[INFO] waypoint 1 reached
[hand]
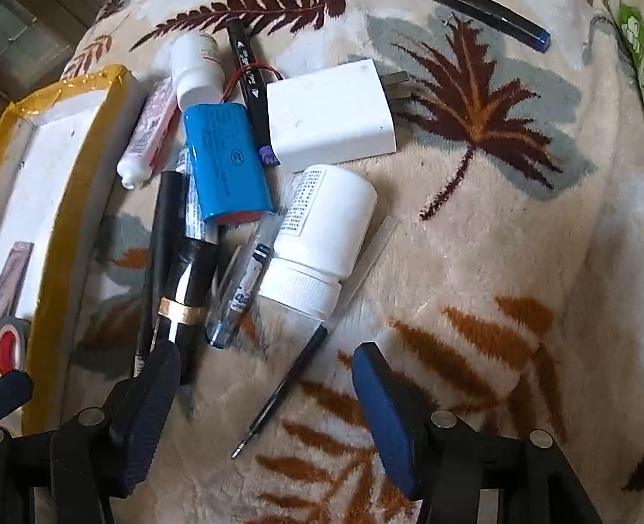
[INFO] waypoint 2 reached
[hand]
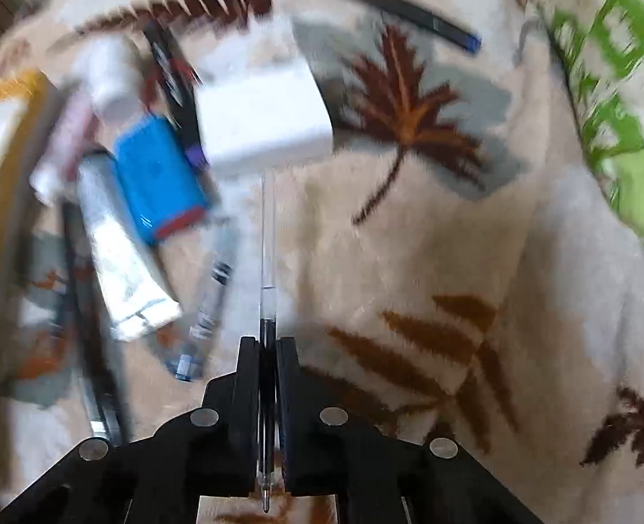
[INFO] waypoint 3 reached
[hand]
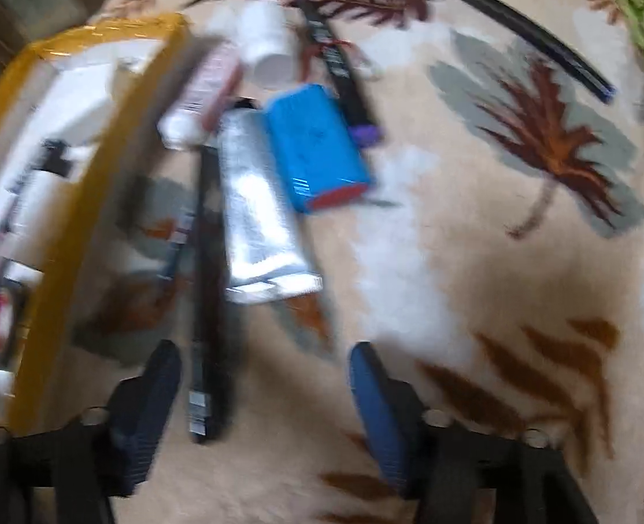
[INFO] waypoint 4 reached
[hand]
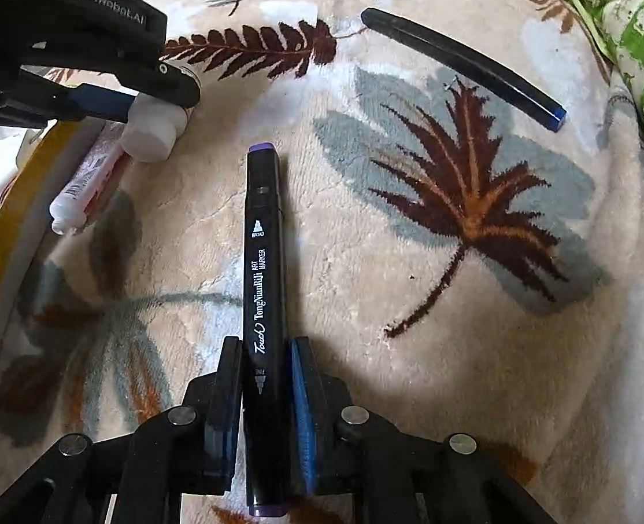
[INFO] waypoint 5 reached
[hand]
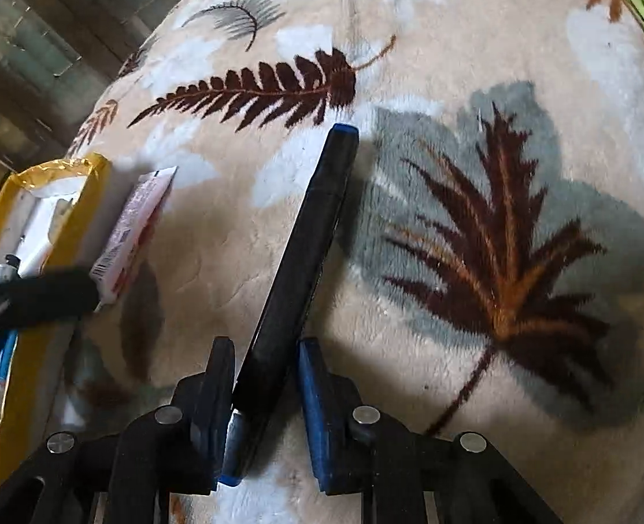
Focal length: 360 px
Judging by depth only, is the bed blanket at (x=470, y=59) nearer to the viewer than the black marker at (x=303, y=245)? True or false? false
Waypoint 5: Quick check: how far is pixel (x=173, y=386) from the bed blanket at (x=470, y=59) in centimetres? around 21.3 centimeters
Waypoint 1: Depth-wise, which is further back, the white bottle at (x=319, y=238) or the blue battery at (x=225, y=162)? the blue battery
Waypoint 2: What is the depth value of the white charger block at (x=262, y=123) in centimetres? around 14.2 centimeters
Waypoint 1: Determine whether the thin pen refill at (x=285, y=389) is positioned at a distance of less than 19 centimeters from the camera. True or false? true
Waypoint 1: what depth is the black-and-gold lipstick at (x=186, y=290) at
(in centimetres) around 15.1 centimeters
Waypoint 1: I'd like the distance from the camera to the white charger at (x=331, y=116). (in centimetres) around 14.9 centimeters
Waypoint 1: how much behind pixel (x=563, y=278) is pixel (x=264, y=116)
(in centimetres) around 5.7 centimeters
